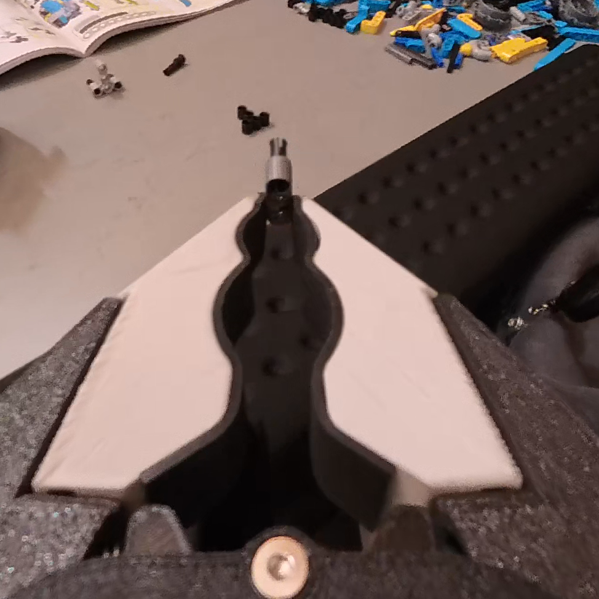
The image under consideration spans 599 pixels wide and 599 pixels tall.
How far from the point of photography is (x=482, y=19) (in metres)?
0.44

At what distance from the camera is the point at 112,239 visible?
0.909 ft

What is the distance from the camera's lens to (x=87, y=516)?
63 millimetres

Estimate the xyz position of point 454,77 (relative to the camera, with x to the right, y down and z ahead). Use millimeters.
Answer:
(129, -189, 398)

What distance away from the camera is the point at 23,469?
0.219ft

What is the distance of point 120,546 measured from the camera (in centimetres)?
6.4

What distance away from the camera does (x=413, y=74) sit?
1.301ft

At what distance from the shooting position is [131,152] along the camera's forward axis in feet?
1.05

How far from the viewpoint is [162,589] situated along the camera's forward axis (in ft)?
0.17

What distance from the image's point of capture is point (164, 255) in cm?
27.3
